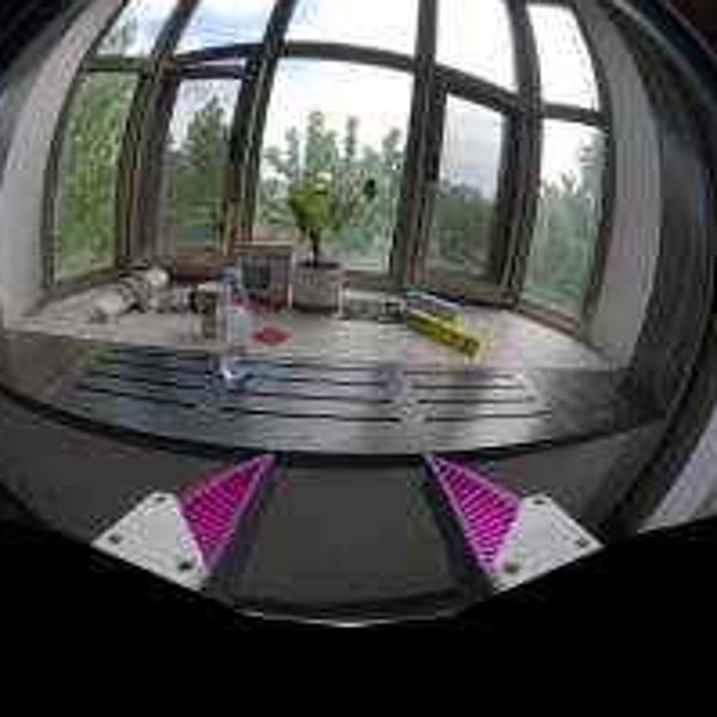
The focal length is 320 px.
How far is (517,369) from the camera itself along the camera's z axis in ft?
2.70

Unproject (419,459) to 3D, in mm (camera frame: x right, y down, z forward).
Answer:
(102, 168, 501)

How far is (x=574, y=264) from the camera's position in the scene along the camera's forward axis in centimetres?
119.1

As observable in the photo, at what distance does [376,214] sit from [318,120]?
1.668ft

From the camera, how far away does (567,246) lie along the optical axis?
1196 mm

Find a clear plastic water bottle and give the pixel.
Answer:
(235,329)

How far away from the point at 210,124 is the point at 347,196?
2.398 ft

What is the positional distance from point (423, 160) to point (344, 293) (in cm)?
67.6

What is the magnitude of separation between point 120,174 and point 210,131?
477mm

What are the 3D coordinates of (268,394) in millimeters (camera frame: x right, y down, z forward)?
(-171, 70, 583)

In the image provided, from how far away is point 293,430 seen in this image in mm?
500

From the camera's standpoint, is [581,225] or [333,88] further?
[581,225]

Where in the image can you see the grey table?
(344, 390)

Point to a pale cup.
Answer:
(210,311)

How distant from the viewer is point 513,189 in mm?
1230

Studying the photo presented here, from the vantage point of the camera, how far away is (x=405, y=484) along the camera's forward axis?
0.51 m

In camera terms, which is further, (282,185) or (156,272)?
(282,185)

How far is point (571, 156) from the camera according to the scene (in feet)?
3.26

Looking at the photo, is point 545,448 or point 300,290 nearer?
point 545,448

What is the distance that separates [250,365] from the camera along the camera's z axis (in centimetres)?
66.4
